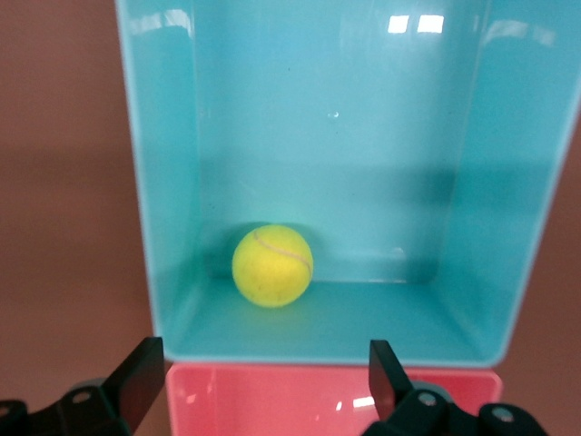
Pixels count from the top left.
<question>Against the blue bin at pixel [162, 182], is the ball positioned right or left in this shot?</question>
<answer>Right</answer>
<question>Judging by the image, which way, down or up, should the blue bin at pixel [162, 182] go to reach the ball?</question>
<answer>Down</answer>
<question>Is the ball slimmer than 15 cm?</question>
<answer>Yes</answer>
